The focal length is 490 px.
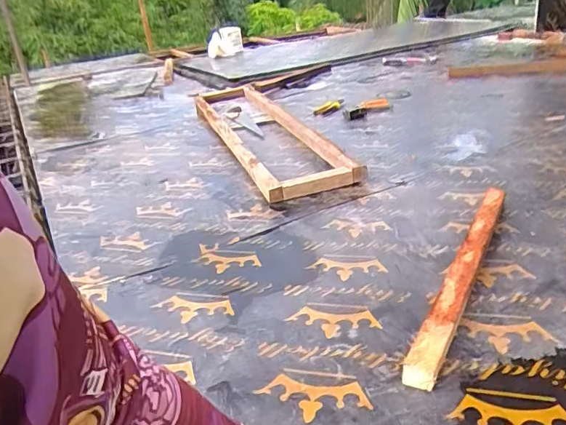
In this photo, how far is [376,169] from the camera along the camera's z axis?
146.4 centimetres

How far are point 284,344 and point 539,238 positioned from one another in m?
0.617

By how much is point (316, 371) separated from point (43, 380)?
0.624 meters

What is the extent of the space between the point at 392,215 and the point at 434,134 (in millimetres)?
587

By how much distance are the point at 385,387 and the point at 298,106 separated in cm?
180.4

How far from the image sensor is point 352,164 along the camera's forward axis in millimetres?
1412

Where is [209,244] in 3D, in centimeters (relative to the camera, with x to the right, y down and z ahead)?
(-17.6, 7.8, 116.9)

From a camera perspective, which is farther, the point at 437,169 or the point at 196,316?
the point at 437,169

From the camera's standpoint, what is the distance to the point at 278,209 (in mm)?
1281

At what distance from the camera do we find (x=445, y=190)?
1301mm

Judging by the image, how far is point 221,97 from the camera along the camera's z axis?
2.466 metres

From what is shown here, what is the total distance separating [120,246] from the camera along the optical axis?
121.7 centimetres

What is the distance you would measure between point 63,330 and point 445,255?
92.2 cm

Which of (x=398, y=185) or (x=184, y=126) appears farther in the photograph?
(x=184, y=126)

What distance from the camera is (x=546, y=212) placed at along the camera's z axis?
1.130 m

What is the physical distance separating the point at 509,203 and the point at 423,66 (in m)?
1.639

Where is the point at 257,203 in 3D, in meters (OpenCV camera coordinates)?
(-0.070, -0.025, 1.330)

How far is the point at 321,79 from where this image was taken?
8.261 ft

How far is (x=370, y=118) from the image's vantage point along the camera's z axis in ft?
6.147

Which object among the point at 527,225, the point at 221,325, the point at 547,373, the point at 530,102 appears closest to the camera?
the point at 547,373

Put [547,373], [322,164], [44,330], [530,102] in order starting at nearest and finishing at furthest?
[44,330] → [547,373] → [322,164] → [530,102]

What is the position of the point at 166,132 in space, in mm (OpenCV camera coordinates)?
(-506, -346, 2119)

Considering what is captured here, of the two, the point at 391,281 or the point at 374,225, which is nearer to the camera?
the point at 391,281
